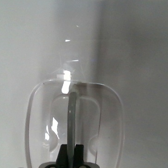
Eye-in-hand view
Could you estimate how far the point at [20, 62] is from the camera?
(1) 34.8 cm
(2) 66.9 cm
(3) 18.1 cm
(4) 9.4 cm
3
Check whether the distance from the camera to the point at [11, 124] exceeds 40 cm.
(1) No
(2) Yes
1
the camera and the point at [167, 12] more than 30 cm apart?
(1) Yes
(2) No
2
How far do you reckon the point at [137, 145] is from the point at [11, 124]?
(1) 14.2 cm
(2) 8.5 cm
(3) 5.0 cm
1
What depth would a depth sensor at the camera report for the point at [54, 148]?
(1) 19.8 cm
(2) 10.9 cm
1
Which of these is closer to the viewer: the point at [113, 4] or the point at [137, 145]?
(1) the point at [137, 145]
(2) the point at [113, 4]
2
